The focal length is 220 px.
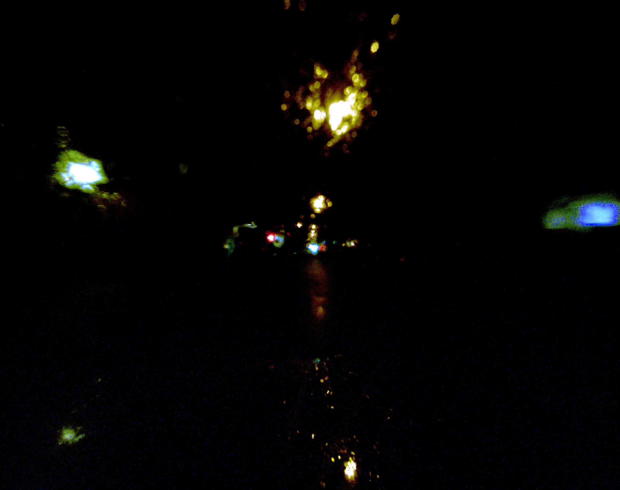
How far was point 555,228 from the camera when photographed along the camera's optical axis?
8.42m

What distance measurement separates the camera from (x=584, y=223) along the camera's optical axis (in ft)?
25.9

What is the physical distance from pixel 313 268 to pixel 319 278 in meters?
4.96

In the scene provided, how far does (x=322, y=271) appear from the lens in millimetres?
13659

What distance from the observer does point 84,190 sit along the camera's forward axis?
2252 cm

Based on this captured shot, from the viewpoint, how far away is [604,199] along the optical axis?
6.91 metres

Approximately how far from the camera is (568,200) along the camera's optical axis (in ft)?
25.2

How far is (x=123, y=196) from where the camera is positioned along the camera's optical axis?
17545 mm

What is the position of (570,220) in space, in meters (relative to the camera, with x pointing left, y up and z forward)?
(-9.87, 1.00, 8.29)

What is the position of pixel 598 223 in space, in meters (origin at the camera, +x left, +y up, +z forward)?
(-9.90, 0.81, 7.49)

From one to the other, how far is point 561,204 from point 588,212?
0.74 meters

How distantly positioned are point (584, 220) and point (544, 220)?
102 cm

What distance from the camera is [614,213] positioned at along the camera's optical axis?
23.3ft

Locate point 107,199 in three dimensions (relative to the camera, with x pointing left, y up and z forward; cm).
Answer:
(1642, 386, 1756)

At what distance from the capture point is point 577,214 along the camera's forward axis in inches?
317
